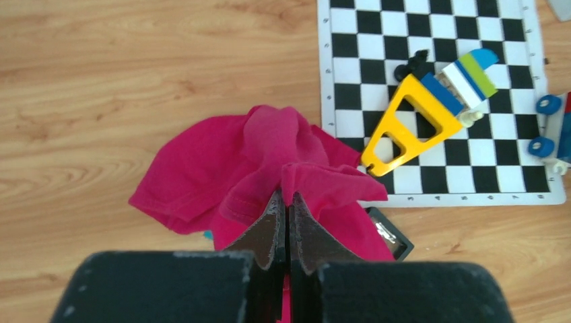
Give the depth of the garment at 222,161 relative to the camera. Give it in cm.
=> About 33.1 centimeters.
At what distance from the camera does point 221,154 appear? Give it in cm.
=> Somewhere near 33.1 centimeters.
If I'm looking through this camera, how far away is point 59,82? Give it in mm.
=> 355 millimeters.
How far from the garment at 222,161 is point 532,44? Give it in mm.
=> Approximately 479 millimeters.
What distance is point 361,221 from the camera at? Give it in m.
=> 0.309 meters, roughly.
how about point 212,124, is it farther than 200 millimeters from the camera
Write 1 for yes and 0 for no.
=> 1
